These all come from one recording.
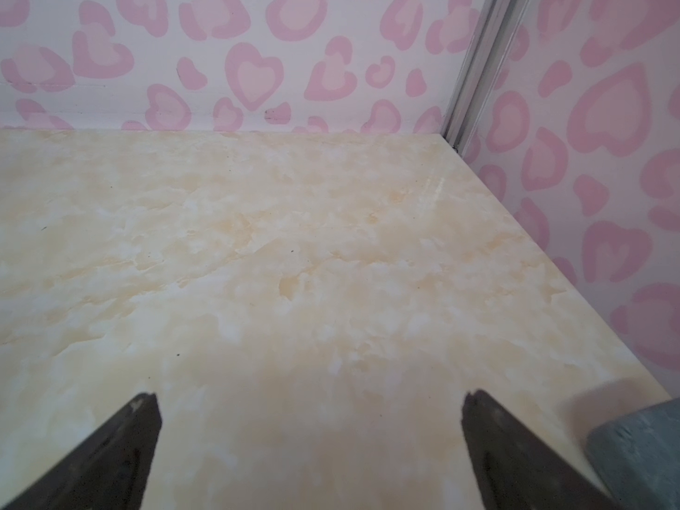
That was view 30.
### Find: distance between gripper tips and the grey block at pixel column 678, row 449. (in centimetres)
About 19.1 centimeters.

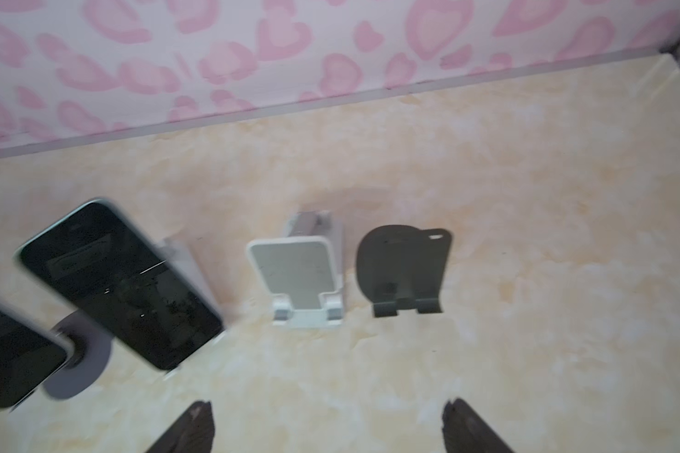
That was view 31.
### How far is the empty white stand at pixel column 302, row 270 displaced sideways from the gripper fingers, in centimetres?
Left 1.9 centimeters.

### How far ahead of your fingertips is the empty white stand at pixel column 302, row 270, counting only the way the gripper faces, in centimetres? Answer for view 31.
About 15.1 centimeters.

